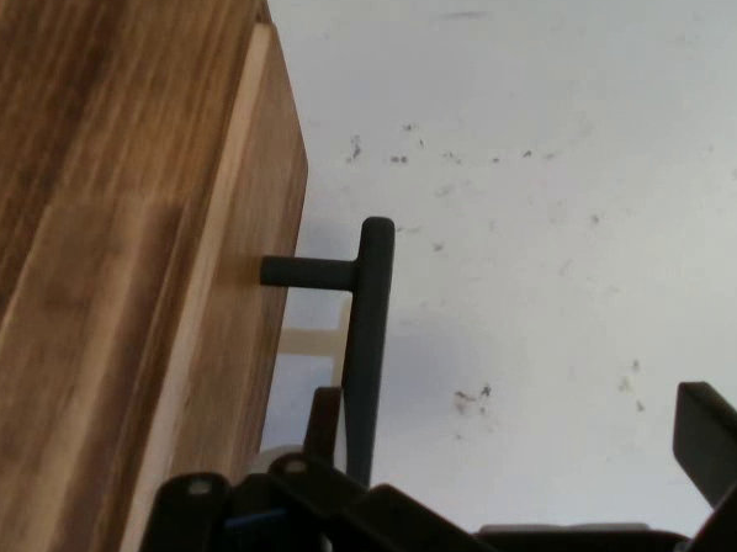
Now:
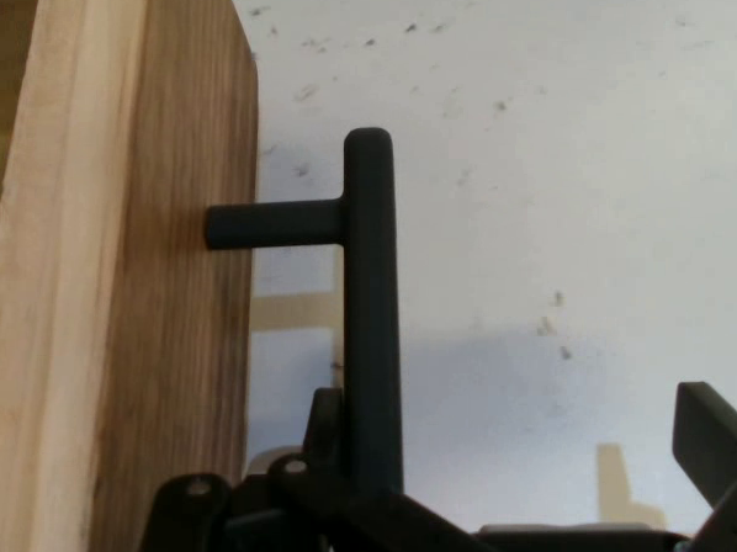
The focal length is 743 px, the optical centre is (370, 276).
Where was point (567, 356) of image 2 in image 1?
[641, 409]
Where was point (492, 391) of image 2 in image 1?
[582, 428]
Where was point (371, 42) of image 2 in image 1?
[497, 159]
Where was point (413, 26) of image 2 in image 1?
[530, 150]
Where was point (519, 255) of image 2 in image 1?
[607, 329]
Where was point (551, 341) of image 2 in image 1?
[629, 396]
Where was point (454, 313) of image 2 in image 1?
[554, 367]
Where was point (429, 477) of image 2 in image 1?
[530, 487]
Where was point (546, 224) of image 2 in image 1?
[629, 309]
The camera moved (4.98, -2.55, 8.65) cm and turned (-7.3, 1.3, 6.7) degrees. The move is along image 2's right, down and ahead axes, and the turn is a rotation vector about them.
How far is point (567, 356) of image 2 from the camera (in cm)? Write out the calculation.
Same point in image 1: (641, 409)
Lens distortion: small
Without the rotation = (641, 409) rotated by (7.3, -1.3, -6.7) degrees = (627, 282)
Disparity in y = 282 − 356 = -74 px
Pixels from centre = 282 − 276 = 6 px
Depth = (focal length × move down − pixels from centre × move ahead) ÷ disparity = (743 × (-2.55) − 6 × 8.65) ÷ (-74) = (-1894.65 − 51.9) ÷ (-74) = -1946.55 ÷ (-74) = 26.3 cm
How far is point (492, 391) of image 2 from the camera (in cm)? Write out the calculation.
Same point in image 1: (582, 428)
Lens distortion: small
Without the rotation = (582, 428) rotated by (7.3, -1.3, -6.7) degrees = (571, 307)
Disparity in y = 307 − 391 = -84 px
Pixels from centre = 307 − 276 = 31 px
Depth = (focal length × move down − pixels from centre × move ahead) ÷ disparity = (743 × (-2.55) − 31 × 8.65) ÷ (-84) = (-1894.65 − 268.15) ÷ (-84) = -2162.8 ÷ (-84) = 25.7 cm
